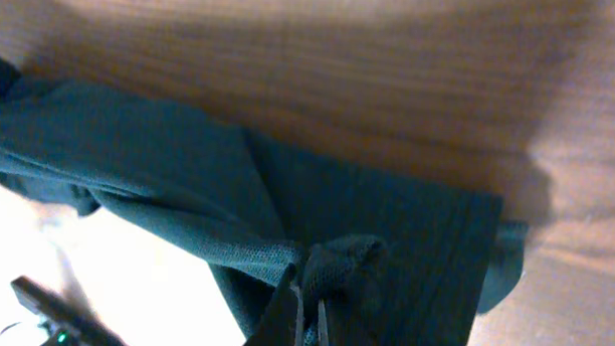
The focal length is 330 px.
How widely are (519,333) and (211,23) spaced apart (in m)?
0.284

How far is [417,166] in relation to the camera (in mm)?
193

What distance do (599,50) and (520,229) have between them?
9.3 cm

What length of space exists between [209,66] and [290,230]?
0.132m

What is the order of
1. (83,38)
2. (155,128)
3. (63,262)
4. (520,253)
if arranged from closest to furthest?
(520,253) → (155,128) → (83,38) → (63,262)

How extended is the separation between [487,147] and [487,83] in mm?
33

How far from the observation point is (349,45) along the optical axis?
0.186 meters

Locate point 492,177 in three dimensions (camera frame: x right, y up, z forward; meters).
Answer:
(0.101, -0.002, 0.176)

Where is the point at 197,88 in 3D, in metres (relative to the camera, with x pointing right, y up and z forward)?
(-0.085, 0.065, 0.250)

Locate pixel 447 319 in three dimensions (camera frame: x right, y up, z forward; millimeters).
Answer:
(69, -72, 160)

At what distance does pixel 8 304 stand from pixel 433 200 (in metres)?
0.950

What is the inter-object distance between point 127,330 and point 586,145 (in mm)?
587

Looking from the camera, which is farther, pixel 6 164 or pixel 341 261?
pixel 6 164

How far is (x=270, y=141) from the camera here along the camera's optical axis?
0.235 m

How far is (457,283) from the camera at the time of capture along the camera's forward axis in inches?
6.66

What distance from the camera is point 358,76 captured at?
190 mm

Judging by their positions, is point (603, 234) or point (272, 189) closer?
point (603, 234)

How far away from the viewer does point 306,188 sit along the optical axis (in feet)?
0.728

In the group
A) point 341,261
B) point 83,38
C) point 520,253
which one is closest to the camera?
point 341,261

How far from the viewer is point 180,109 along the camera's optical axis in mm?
258

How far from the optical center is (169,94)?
26.7cm

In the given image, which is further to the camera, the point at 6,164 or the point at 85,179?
the point at 6,164

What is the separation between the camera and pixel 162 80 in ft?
0.869
